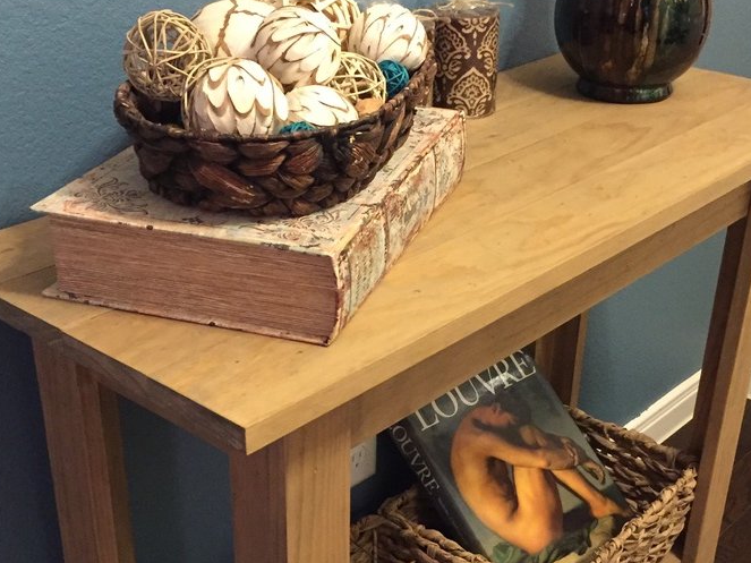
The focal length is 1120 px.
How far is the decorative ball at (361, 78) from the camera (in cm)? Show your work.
Opposite edges: (329, 84), (386, 83)
Actual span ≈ 4.2 cm
Span in the image = √((386 - 329)² + (84 - 83)²) = 57 px
Distance from the camera = focal length × actual span / span in the image = 1120 × 4.2 / 57 = 82.5 cm
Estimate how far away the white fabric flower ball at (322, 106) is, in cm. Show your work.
Opposite edges: (287, 108), (356, 109)
Actual span ≈ 4.8 cm
Span in the image = √((356 - 287)² + (109 - 108)²) = 69 px
Distance from the camera = focal length × actual span / span in the image = 1120 × 4.8 / 69 = 77.9 cm
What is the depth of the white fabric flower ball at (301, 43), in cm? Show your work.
Opposite edges: (251, 50), (341, 50)
Actual span ≈ 6.5 cm
Span in the image = 341 - 251 = 90 px
Distance from the camera = focal length × actual span / span in the image = 1120 × 6.5 / 90 = 80.9 cm
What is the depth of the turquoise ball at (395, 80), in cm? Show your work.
Opposite edges: (382, 60), (392, 98)
Actual span ≈ 3.2 cm
Span in the image = √((392 - 382)² + (98 - 60)²) = 39 px
Distance from the camera = focal length × actual span / span in the image = 1120 × 3.2 / 39 = 91.9 cm
